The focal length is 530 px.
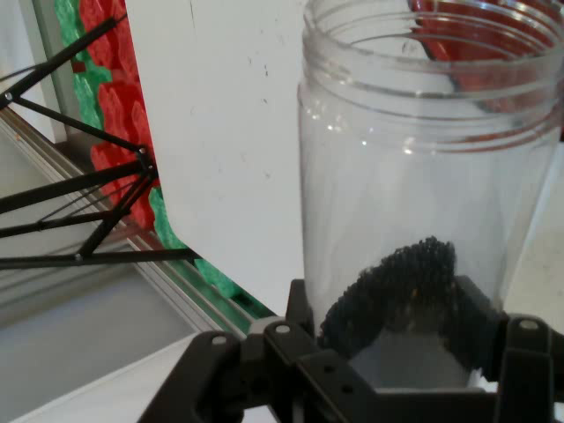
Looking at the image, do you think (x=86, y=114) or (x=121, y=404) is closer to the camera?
(x=121, y=404)

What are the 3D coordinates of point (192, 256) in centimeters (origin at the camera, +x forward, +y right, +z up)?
(75.6, -12.7, -6.3)

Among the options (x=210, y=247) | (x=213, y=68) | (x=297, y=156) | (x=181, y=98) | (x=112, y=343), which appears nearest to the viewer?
(x=297, y=156)

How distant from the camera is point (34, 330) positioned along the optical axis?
3.037 feet

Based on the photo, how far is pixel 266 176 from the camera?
493 millimetres

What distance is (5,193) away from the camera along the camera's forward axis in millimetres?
1602

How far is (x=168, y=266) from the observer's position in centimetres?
94.2

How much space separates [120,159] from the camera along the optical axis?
1.07 meters

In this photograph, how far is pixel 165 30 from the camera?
0.57 metres

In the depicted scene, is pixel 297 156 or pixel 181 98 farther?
pixel 181 98

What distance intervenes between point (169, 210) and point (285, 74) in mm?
379

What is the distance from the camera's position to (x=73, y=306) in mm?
979

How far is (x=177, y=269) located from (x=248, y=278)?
36.3 centimetres

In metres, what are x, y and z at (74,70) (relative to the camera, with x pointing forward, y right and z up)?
(1.149, -0.443, 0.303)

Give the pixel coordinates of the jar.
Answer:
(415, 176)

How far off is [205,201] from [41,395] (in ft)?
1.39

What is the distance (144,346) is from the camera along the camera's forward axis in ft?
2.87

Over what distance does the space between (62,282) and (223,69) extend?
2.315 ft
